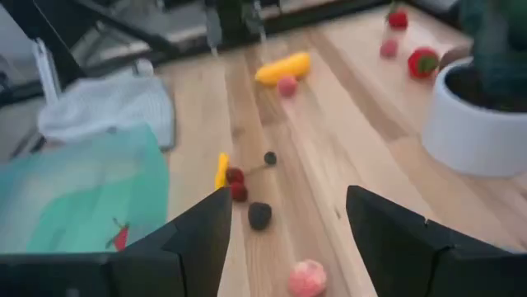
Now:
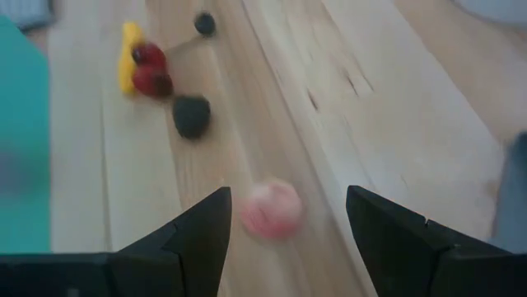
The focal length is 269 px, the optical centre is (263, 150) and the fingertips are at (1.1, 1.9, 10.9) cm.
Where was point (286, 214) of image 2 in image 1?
[317, 282]
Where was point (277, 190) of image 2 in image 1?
[311, 266]
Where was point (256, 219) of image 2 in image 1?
[297, 284]
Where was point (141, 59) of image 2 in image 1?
[230, 177]
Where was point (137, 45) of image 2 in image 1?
[228, 168]
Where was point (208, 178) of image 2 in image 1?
[267, 258]
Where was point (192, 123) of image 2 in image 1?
[259, 220]
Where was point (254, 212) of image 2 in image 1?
[296, 280]
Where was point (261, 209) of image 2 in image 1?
[301, 278]
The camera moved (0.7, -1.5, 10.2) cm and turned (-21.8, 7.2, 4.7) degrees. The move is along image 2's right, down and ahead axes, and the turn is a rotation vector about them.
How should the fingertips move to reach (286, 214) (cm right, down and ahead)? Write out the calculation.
In image 1: (317, 282)
Lens distortion: small
Without the rotation = (317, 282) rotated by (21.8, -7.2, -4.7) degrees = (284, 166)
Shift in y = 166 - 214 = -48 px
Pixels from centre = 166 - 150 = 16 px
Depth = (focal length * move down - pixels from centre * move ahead) / shift = (269 * (-1.5) - 16 * 10.2) / (-48) = (-403.5 - 163.2) / (-48) = -566.7 / (-48) = 11.8 cm
Right of the camera = (x - centre x) * depth / focal length = (286 - 263) * 11.8 / 269 = 1.0 cm
Down from the camera = (y - centre y) * depth / focal length = (214 - 150) * 11.8 / 269 = 2.8 cm
Offset = (right, down, depth) - fingertips = (1.0, 2.8, 11.8) - (1.1, 1.9, 10.9) = (-0.1, 0.9, 0.9) cm
Would the fingertips close on that exact spot? maybe
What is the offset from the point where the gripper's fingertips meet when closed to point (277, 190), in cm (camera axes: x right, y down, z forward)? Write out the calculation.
In image 1: (311, 266)
Lens distortion: small
Without the rotation = (311, 266) rotated by (21.8, -7.2, -4.7) degrees = (278, 154)
Shift in y = 154 - 190 = -36 px
Pixels from centre = 154 - 150 = 4 px
Depth = (focal length * move down - pixels from centre * move ahead) / shift = (269 * (-1.5) - 4 * 10.2) / (-36) = (-403.5 - 40.8) / (-36) = -444.3 / (-36) = 12.3 cm
Right of the camera = (x - centre x) * depth / focal length = (277 - 263) * 12.3 / 269 = 0.6 cm
Down from the camera = (y - centre y) * depth / focal length = (190 - 150) * 12.3 / 269 = 1.8 cm
Offset = (right, down, depth) - fingertips = (0.6, 1.8, 12.3) - (1.1, 1.9, 10.9) = (-0.5, -0.1, 1.4) cm
Would the fingertips close on that exact spot? maybe
